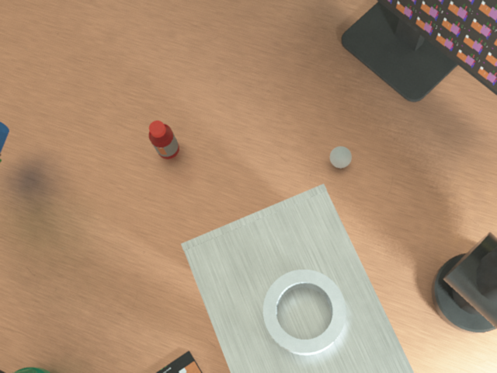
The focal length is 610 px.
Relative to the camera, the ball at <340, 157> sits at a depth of 118.7 cm.
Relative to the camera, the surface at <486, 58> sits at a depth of 109.0 cm.
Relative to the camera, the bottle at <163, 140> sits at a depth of 118.0 cm.
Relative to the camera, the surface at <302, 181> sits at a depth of 122.2 cm.
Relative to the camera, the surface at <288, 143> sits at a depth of 124.9 cm.
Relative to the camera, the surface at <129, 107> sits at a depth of 130.3 cm.
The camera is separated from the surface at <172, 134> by 119.2 cm.
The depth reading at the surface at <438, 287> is 110.3 cm.
